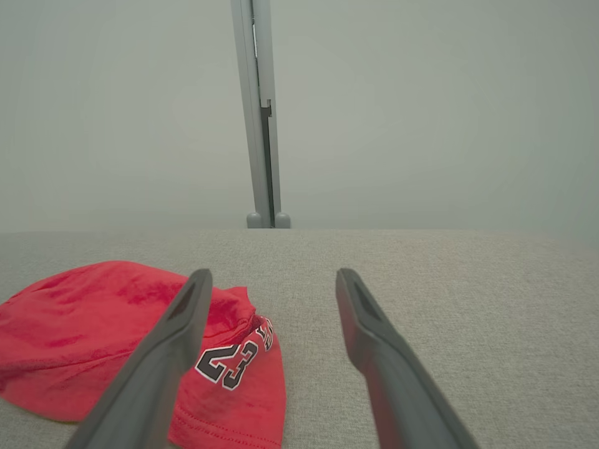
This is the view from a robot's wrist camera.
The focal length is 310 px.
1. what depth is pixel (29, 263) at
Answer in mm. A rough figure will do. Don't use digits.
Three hundred eighty millimetres
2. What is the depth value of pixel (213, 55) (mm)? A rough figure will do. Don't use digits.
Six hundred twenty-eight millimetres
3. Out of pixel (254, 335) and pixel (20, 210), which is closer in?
Pixel (254, 335)
